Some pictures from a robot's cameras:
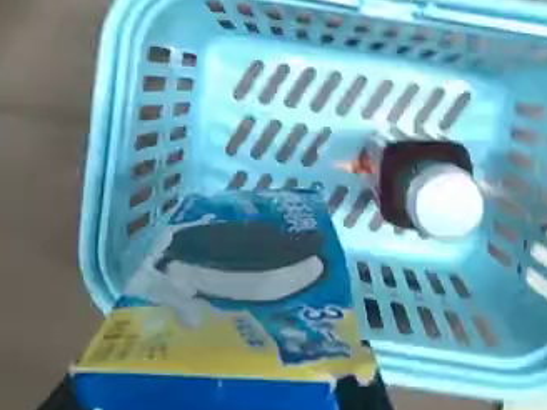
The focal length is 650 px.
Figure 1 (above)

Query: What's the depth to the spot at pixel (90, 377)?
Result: Approx. 11.7 cm
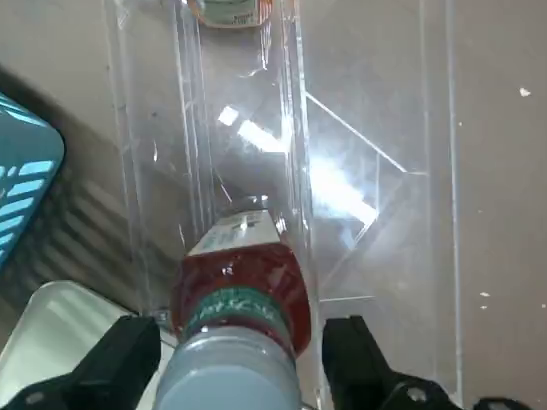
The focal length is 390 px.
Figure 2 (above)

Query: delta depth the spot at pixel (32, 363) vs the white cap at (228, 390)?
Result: Approx. 28.4 cm
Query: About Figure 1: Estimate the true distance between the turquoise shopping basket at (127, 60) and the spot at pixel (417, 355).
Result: Approx. 25.2 cm
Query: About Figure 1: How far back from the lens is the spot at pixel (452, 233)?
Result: Approx. 34.9 cm
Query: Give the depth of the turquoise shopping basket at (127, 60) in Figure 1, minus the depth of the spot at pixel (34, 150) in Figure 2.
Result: 8.3 cm
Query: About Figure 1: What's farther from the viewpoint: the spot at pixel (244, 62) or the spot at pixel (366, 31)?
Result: The spot at pixel (244, 62)
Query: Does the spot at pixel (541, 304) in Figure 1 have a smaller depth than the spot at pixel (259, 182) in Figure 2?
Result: No
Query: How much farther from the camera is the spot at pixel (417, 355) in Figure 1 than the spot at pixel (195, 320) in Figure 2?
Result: 28.0 cm
